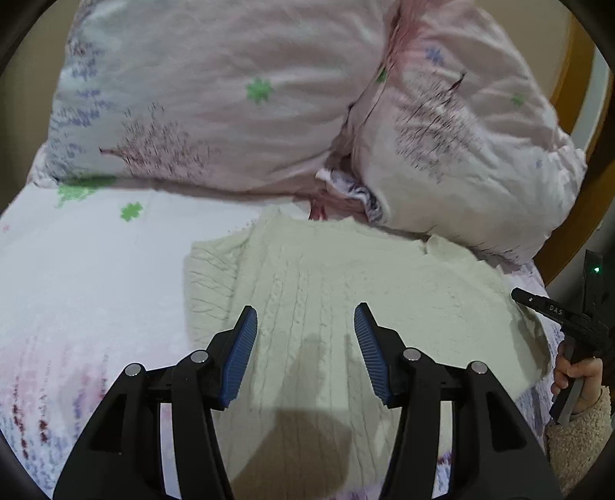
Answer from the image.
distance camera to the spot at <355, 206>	28.2 cm
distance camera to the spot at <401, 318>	17.6 cm
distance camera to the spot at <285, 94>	17.7 cm
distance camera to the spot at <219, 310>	14.6 cm
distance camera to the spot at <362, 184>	27.8 cm
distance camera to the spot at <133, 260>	15.7 cm
